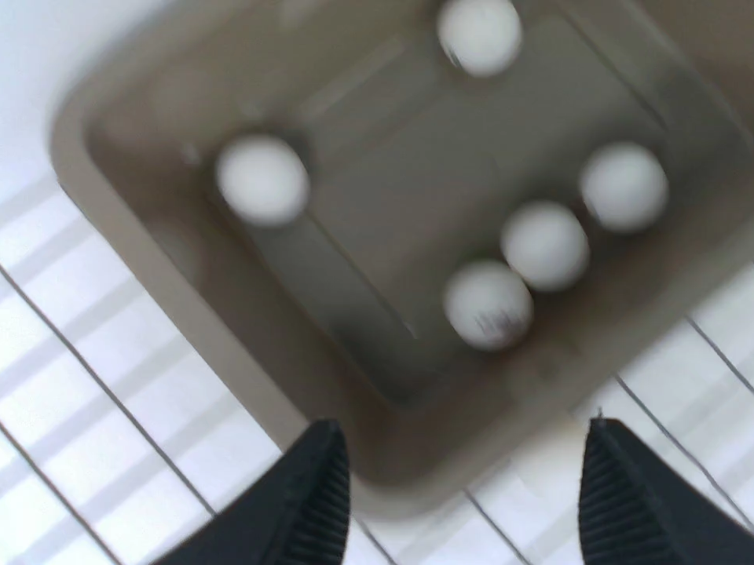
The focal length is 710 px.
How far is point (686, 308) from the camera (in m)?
0.270
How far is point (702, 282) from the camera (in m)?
0.271
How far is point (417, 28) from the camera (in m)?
0.348
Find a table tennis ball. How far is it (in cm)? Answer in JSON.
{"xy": [546, 244], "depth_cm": 33.0}
